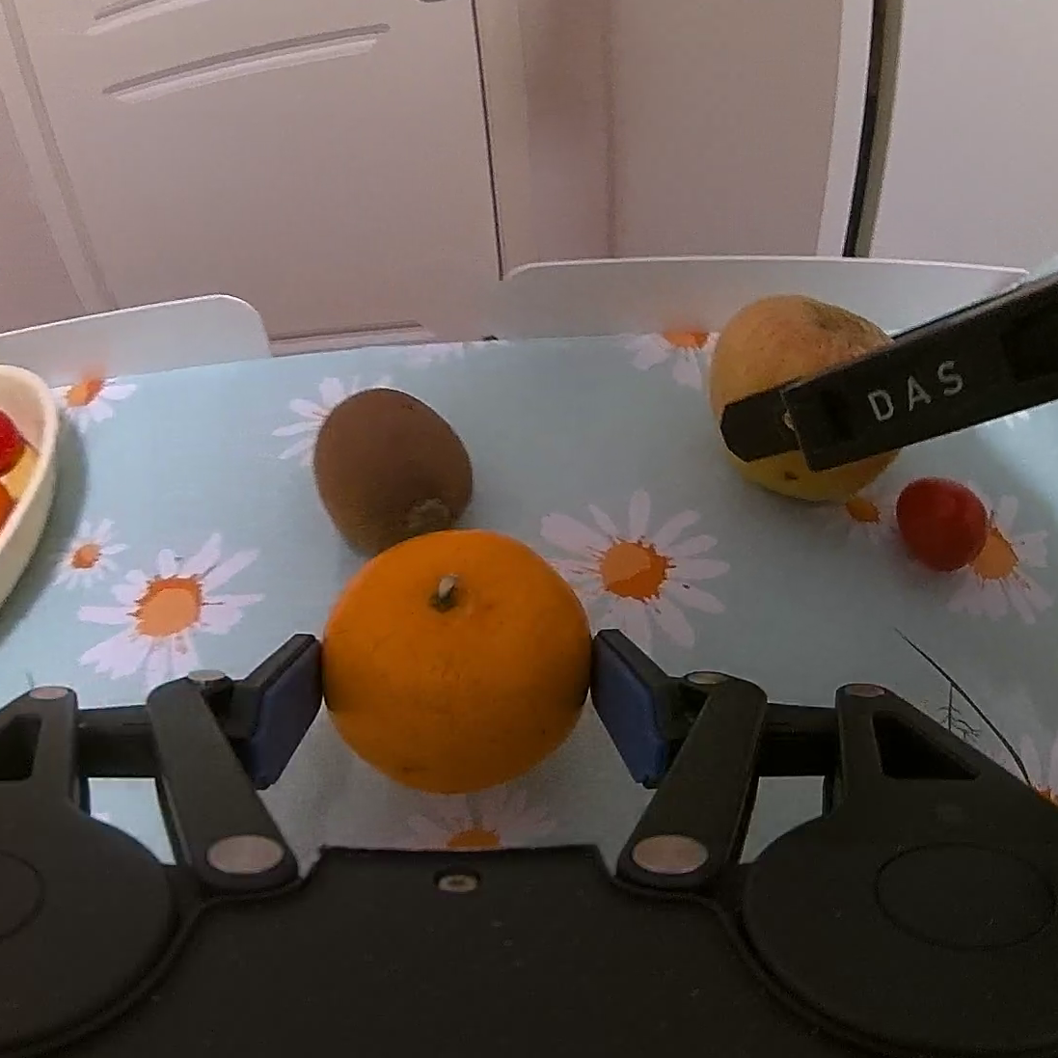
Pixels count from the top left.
Operator: Tell me the distance from the camera to the orange at (457, 642). Use cm.
Robot: Seen from the camera, the orange at (457, 642) lies at a depth of 13.0 centimeters.
Operator: Could you tell me whether the orange at (457, 642) would fit into a gap 2 centimeters wide? (yes/no)
Robot: No.
Operator: Depth of the brown fruit at (393, 473) from the viewer in cm?
Robot: The distance from the camera to the brown fruit at (393, 473) comes out to 21.8 centimeters.
